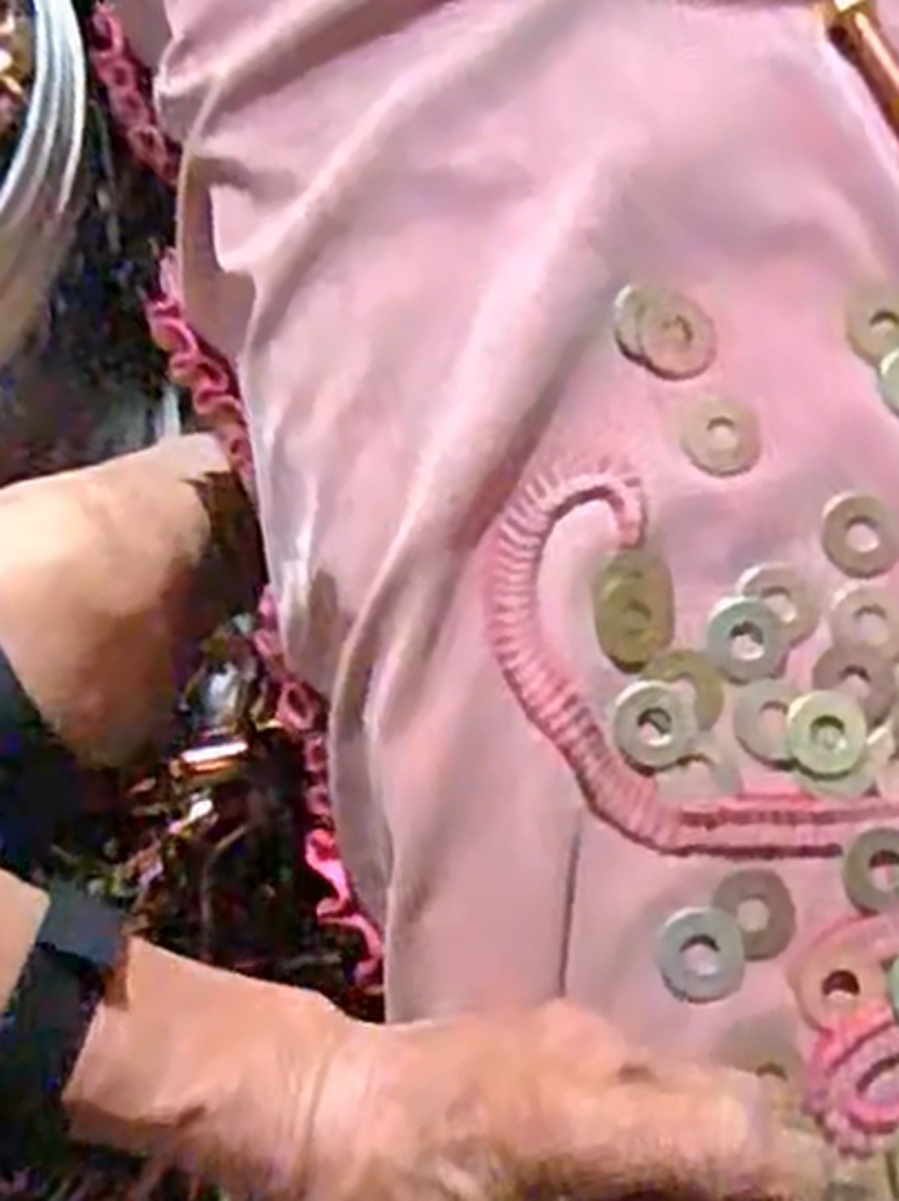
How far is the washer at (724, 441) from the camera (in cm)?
49.2
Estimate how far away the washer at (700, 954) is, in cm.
45.2
